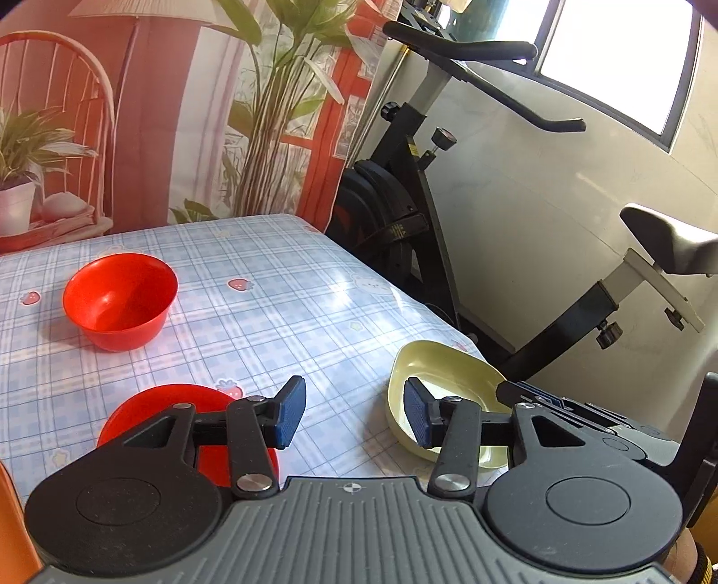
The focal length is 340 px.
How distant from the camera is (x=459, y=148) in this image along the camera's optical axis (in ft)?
2.935

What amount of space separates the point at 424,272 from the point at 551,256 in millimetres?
363

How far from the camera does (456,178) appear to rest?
36.46 inches

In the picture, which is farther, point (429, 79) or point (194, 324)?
point (429, 79)

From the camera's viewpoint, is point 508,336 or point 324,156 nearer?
point 324,156

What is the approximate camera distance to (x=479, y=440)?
0.074 metres

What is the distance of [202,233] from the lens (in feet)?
1.466

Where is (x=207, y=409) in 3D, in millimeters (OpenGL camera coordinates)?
(-98, -70, -203)

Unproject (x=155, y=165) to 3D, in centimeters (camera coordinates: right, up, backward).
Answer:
(-33.4, 23.5, -46.0)

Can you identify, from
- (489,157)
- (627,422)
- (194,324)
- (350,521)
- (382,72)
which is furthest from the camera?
(382,72)

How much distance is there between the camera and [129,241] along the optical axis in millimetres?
379

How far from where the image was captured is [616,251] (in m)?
0.626

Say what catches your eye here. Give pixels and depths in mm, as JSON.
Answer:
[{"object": "bench", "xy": [278, 288], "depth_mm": 399}, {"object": "black exercise bike", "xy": [418, 211], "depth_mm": 723}]

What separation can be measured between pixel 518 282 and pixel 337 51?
2.383 feet

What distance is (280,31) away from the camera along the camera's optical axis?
1.375 feet

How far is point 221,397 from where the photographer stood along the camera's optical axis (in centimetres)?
20.6

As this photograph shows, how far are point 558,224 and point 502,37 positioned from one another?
0.740 m

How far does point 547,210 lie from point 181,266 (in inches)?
32.76
